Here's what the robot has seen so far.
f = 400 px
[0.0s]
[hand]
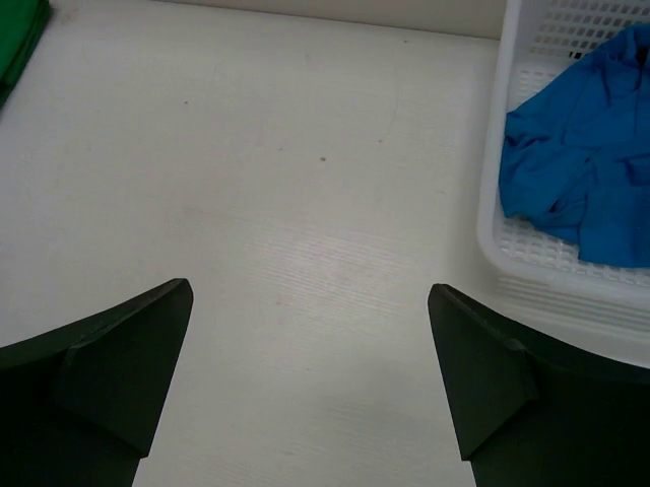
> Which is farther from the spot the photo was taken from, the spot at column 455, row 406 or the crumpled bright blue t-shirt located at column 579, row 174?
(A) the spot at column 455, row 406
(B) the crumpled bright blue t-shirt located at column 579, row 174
B
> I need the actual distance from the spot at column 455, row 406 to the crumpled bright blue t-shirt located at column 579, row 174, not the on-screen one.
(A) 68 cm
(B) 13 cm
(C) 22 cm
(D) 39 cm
D
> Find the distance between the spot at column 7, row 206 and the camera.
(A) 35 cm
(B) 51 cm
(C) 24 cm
B
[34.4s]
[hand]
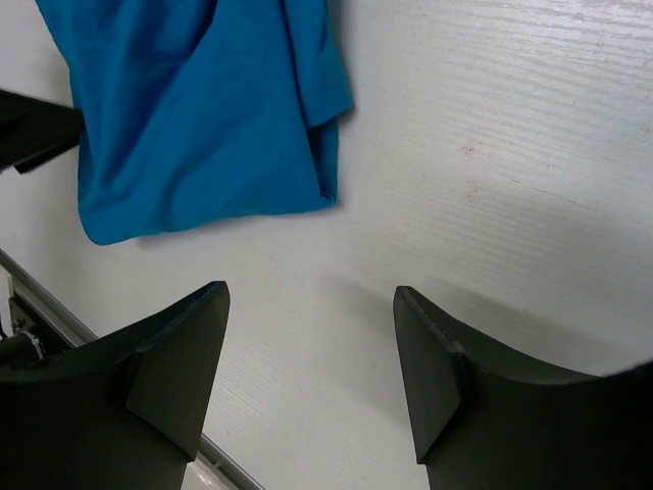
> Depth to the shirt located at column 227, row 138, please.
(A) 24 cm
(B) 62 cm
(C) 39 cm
A
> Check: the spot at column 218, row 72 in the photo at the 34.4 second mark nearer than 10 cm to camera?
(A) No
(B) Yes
A
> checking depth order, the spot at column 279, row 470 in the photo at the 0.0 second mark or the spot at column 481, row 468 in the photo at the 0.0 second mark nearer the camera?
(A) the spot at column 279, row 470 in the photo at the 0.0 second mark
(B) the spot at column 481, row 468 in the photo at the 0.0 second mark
B
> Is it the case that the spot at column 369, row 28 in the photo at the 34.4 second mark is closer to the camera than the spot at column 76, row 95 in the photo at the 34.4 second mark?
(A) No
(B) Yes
B
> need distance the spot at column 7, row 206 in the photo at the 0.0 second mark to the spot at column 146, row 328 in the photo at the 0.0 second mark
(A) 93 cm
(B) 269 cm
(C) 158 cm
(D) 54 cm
D
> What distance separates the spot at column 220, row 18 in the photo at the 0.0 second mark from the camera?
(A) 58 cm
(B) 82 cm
A
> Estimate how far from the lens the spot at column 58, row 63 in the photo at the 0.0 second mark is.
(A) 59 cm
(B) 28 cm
A
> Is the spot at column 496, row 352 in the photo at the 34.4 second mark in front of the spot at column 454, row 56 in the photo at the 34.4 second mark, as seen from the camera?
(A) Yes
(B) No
A
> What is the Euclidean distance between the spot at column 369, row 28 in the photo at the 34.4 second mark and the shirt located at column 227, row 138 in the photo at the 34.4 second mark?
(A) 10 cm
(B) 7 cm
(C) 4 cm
A
